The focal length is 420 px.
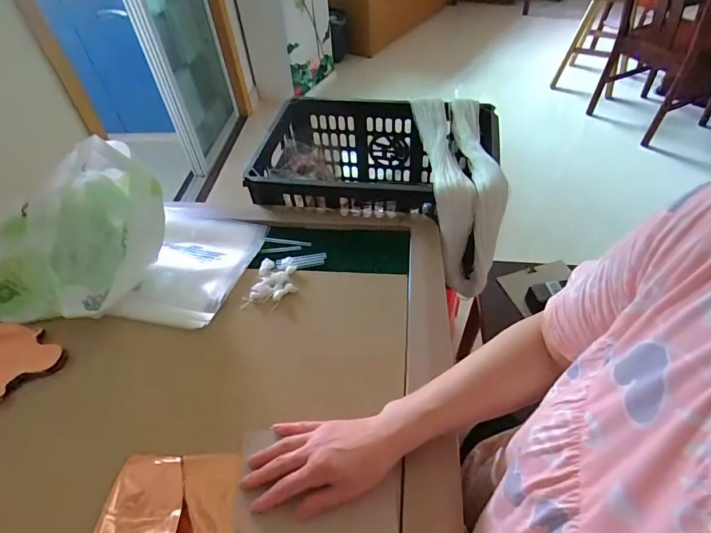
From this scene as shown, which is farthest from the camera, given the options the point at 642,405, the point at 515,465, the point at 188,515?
the point at 188,515

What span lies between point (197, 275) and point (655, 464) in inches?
23.68

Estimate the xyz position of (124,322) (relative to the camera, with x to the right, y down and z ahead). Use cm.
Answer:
(-31.6, 7.7, 59.3)

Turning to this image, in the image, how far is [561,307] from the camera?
36.6 cm

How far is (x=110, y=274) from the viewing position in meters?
0.65

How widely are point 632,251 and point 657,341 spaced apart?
3.04 inches

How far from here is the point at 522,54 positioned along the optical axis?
242.9 cm

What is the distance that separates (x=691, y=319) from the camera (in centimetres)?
23.6

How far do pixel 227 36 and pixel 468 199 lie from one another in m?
2.21

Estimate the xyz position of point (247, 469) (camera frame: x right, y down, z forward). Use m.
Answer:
(-0.113, 0.215, 0.453)

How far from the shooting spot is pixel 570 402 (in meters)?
0.31

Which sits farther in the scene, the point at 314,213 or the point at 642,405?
the point at 314,213

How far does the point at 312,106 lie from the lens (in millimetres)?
914

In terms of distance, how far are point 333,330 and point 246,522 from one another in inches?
10.32

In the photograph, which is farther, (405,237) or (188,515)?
(405,237)

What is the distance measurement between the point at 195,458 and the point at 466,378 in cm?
29.9

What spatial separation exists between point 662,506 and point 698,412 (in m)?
0.05

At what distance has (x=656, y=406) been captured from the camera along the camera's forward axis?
0.774 feet

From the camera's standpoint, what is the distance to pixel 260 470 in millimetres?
436

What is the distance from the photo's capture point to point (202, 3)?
2.13 m

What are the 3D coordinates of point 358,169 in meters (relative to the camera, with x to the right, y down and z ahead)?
(0.009, -0.236, 1.033)

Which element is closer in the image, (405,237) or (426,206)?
(405,237)

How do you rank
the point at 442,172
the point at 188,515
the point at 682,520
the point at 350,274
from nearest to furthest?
the point at 682,520 < the point at 188,515 < the point at 350,274 < the point at 442,172
